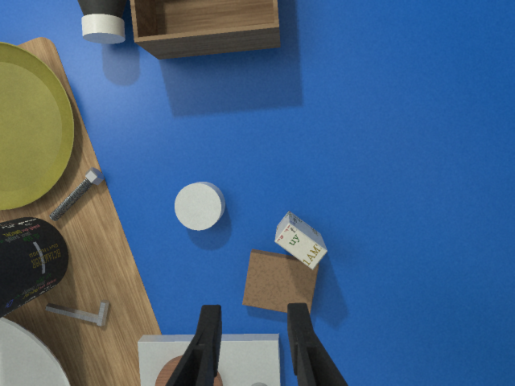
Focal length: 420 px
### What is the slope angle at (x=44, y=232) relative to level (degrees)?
90

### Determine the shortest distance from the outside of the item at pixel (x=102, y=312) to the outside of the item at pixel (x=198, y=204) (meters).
0.098

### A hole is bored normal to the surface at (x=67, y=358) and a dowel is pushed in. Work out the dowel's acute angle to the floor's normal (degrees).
0

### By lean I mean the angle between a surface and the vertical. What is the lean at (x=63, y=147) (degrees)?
65

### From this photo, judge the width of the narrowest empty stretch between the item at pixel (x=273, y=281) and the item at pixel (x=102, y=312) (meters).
0.114

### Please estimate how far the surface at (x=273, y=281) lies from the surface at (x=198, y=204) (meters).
0.084

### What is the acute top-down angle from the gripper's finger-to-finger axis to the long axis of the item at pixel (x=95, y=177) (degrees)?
43

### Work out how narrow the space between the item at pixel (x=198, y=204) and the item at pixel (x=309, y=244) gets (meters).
0.045

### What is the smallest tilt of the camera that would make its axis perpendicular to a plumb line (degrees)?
83

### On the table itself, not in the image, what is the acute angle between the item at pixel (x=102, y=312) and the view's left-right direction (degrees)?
12

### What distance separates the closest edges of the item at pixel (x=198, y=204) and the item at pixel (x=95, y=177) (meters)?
0.064

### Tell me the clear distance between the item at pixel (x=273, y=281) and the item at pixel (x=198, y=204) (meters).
0.036

